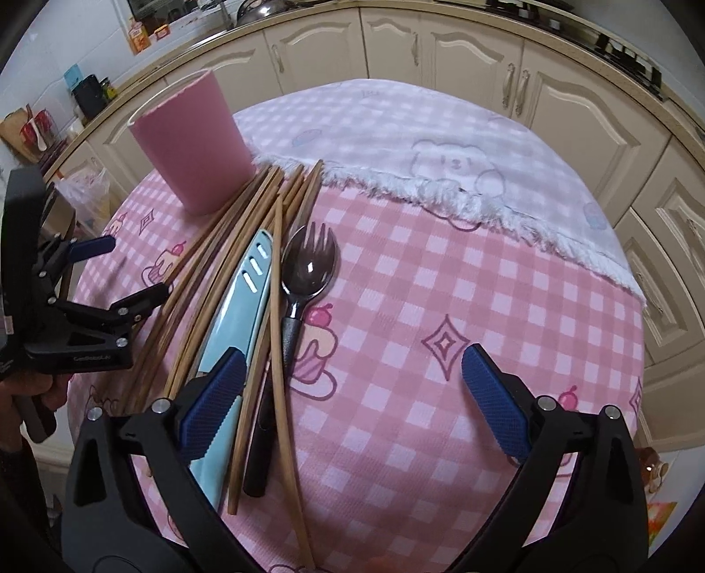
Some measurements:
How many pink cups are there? There is one pink cup.
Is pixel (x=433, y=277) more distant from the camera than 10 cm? Yes.
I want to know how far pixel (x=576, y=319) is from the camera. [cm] 12.4 cm.
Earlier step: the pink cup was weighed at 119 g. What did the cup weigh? The cup weighed 119 g.
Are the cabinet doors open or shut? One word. Shut
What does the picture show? A gripper is held over a table with a pink checked cloth, on which lie chopsticks, a light blue utensil, a dark fork-like utensil and a pink cup, with kitchen cabinets behind.
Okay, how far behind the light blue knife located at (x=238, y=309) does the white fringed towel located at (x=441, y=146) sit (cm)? 6.2 cm.
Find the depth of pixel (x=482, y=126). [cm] 22.1 cm.
